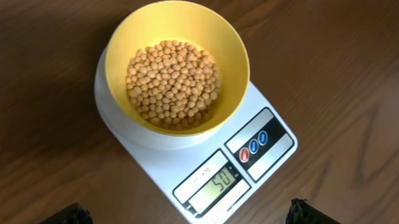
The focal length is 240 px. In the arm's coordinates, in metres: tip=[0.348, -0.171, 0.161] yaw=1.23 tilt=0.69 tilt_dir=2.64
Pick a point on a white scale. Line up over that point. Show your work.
White scale: pixel (167, 166)
Going straight down, the gripper lands at: (169, 200)
Gap right in the image ≈ -0.003 m
Gap up in the image ≈ 0.033 m
Image right, in the arm's axes = (cos(yaw), sin(yaw)) = (cos(1.23), sin(1.23)) = (0.334, 0.942)
Image up, in the arm's axes = (-sin(yaw), cos(yaw)) = (-0.942, 0.334)
Move = gap right × image right + gap up × image up = -0.003 × (0.334, 0.942) + 0.033 × (-0.942, 0.334) = (-0.032, 0.008) m
New position = tip + move = (0.348, -0.171) + (-0.032, 0.008) = (0.316, -0.163) m
Length of the move = √((-0.032)² + 0.008²) = 0.033 m
Lined up already (within 0.02 m)? 0.033 ≥ 0.02, so no
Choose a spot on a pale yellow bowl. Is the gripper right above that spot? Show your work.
Pale yellow bowl: pixel (236, 54)
Going straight down, the gripper lands at: (169, 200)
Gap right in the image ≈ 0.053 m
Gap up in the image ≈ 0.128 m
Image right, in the arm's axes = (cos(yaw), sin(yaw)) = (cos(1.23), sin(1.23)) = (0.334, 0.942)
Image up, in the arm's axes = (-sin(yaw), cos(yaw)) = (-0.942, 0.334)
Move = gap right × image right + gap up × image up = 0.053 × (0.334, 0.942) + 0.128 × (-0.942, 0.334) = (-0.103, 0.093) m
New position = tip + move = (0.348, -0.171) + (-0.103, 0.093) = (0.245, -0.078) m
Length of the move = √((-0.103)² + 0.093²) = 0.139 m
Lined up (within 0.02 m)? 0.139 ≥ 0.02, so no
